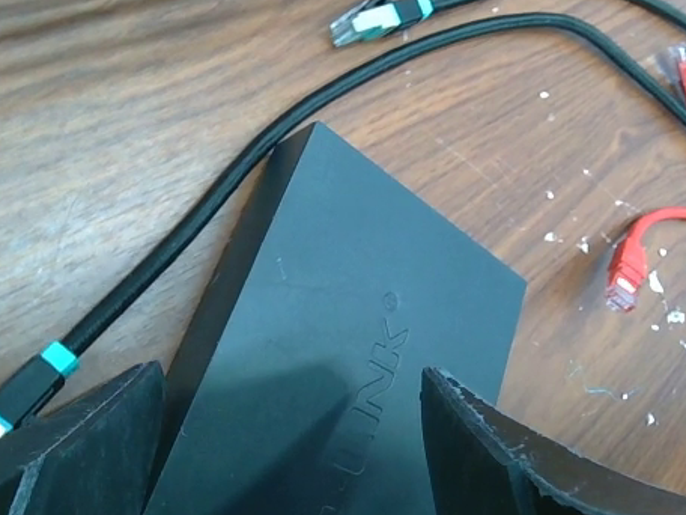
Question: Find the distance between the point at column 173, row 338 and the camera. [centimetres] A rough figure will do.
Answer: about 16 cm

Question: Which has the larger depth value, the point at column 415, row 5 or the point at column 372, row 398?
Answer: the point at column 415, row 5

Question: Need depth of the point at column 596, row 414 from the camera. [centimetres] A rough figure will do.
Answer: about 26 cm

Question: i need the depth for the point at column 647, row 342
[centimetres] A rough figure will do.
Answer: about 29 cm

